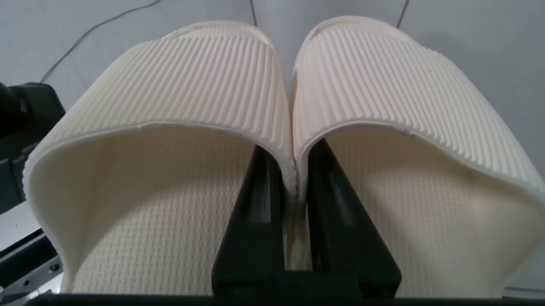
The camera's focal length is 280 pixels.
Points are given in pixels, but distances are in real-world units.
A straight line from point (297, 24) to point (250, 212) would be 0.371 m long.
Of point (248, 85) and point (192, 42), nearest the camera position is point (248, 85).
When point (250, 212) and point (57, 206) are compared by camera distance, the farther is point (57, 206).
The distance from the camera to point (107, 176) comes out to 0.123 m.
Of the pair point (297, 24) and point (237, 158), the one farther out is point (297, 24).
Straight-line distance, point (237, 158) to point (57, 206): 0.071 m.
Between point (248, 85) and point (107, 176), the distance is 0.075 m.
